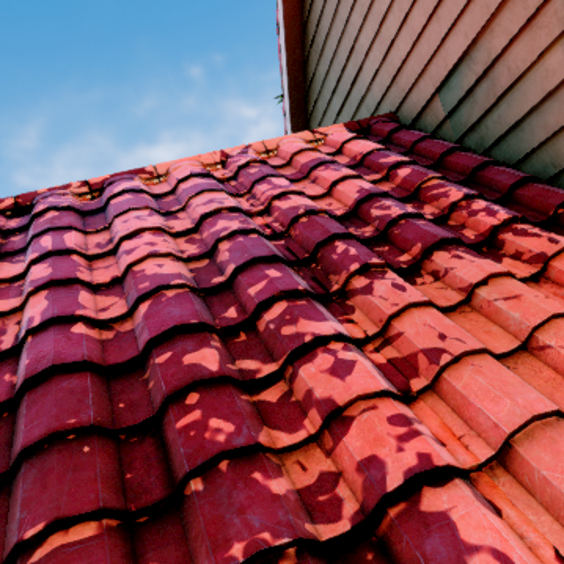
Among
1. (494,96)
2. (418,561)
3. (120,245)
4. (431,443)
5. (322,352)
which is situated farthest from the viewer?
(494,96)

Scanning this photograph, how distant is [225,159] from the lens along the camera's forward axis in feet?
15.7

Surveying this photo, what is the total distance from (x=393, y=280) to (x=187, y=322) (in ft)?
3.54

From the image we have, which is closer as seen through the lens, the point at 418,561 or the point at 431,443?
the point at 418,561

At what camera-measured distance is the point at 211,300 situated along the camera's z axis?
287 centimetres

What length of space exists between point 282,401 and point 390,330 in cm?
63

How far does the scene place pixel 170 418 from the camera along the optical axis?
2.08 meters

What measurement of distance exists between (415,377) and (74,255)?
239 cm

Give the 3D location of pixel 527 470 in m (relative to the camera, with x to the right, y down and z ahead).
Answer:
(0.84, 0.65, 1.62)

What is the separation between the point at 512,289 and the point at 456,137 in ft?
7.97

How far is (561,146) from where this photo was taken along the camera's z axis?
3.33 m

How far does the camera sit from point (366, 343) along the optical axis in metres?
2.39

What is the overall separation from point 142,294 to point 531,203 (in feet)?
8.32

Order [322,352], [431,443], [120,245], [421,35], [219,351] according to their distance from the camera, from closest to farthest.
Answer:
1. [431,443]
2. [322,352]
3. [219,351]
4. [120,245]
5. [421,35]

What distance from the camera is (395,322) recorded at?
2368mm

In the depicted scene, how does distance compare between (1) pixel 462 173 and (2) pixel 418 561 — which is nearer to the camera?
(2) pixel 418 561

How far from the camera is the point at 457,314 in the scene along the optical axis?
246 cm

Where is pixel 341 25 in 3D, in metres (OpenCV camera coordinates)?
(0.70, -2.89, 5.77)

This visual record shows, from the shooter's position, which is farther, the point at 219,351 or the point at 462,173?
the point at 462,173

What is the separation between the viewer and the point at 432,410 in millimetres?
1962

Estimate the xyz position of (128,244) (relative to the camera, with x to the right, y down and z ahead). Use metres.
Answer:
(-0.99, -0.24, 3.44)

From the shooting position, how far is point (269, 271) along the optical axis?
2.87 meters

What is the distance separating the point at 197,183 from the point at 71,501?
2.87 m
